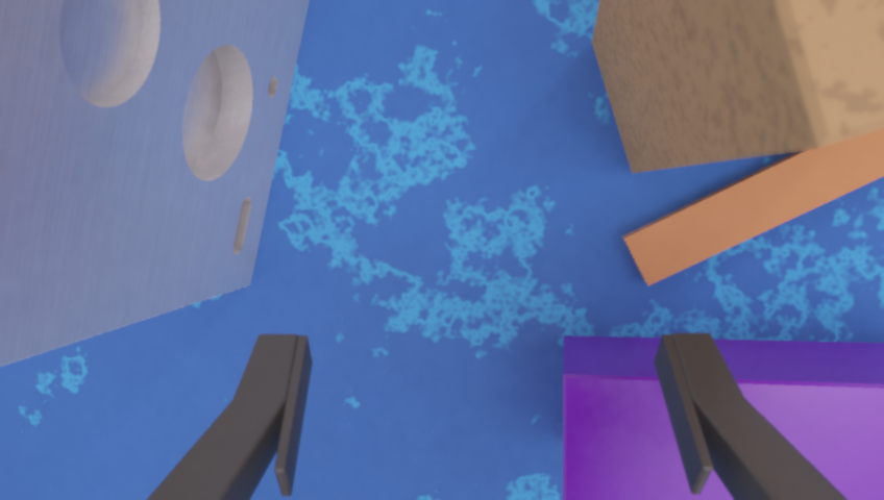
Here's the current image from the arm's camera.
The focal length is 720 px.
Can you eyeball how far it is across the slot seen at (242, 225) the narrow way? 7mm.
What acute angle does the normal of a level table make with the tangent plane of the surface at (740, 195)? 90 degrees.
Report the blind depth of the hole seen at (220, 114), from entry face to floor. 10mm.
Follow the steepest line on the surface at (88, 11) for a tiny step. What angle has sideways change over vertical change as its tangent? 0 degrees.
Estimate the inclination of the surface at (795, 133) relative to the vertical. 0 degrees.
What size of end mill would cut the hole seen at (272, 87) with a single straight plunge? 7mm.
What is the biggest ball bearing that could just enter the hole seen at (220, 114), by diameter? 37mm.
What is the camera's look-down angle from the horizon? 79 degrees.
